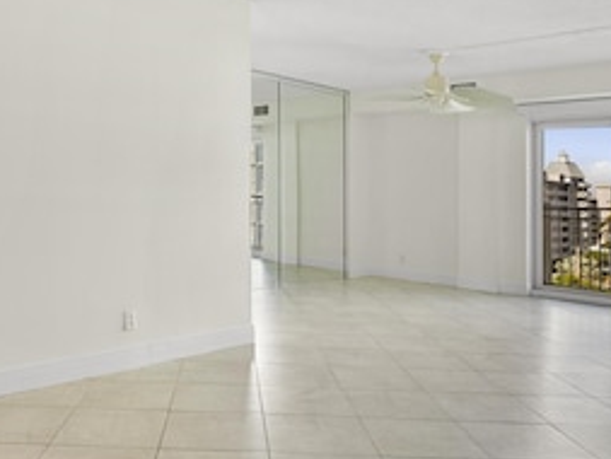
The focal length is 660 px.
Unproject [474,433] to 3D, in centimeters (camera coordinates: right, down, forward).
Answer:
(75, 93, 332)

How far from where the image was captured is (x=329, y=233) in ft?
30.0

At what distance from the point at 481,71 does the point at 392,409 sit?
4924mm

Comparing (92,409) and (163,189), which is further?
(163,189)

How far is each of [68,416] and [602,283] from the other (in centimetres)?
597

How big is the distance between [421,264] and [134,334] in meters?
5.20

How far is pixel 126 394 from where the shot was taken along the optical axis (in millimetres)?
3556

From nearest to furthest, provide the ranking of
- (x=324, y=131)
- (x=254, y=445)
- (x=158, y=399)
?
(x=254, y=445)
(x=158, y=399)
(x=324, y=131)

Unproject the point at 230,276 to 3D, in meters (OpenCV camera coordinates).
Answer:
(-0.56, 0.32, 4.71)

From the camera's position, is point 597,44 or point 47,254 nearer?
point 47,254

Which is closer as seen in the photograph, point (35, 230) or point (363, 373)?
point (35, 230)

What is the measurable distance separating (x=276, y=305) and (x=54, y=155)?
3448 mm

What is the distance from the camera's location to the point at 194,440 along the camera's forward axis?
2992mm

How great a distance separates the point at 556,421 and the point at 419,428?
73 centimetres

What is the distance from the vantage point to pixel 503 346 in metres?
5.22

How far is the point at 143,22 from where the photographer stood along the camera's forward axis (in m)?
3.97

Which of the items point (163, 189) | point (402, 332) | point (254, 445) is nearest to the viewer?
point (254, 445)

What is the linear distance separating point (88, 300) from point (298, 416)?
1.38 m

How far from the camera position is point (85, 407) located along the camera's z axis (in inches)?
131

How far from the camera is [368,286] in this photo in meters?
8.12

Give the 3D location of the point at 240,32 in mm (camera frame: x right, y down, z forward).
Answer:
(-489, -1422, 4644)

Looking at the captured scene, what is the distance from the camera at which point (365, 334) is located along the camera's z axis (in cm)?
545

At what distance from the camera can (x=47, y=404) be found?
3.32 metres
